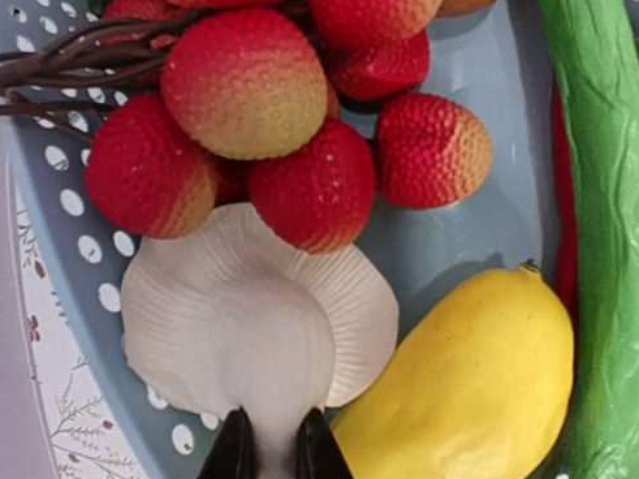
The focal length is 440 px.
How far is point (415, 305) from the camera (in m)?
0.158
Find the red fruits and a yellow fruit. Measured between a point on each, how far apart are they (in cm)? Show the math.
Red fruits: at (251, 77), depth ≈ 9.4 cm
Yellow fruit: at (473, 389), depth ≈ 9.7 cm
Offset in the image plane ≈ 9.2 cm
Depth offset = 9.7 - 9.4 = 0.3 cm
Distance = √(offset in the image plane² + depth offset²) = √(9.2² + 0.3²) = 9.2 cm
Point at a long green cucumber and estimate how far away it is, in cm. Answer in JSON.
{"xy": [603, 194], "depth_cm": 9.8}
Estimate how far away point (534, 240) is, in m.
0.144
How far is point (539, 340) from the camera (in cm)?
9.7
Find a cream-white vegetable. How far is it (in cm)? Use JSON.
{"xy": [251, 324], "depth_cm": 10.3}
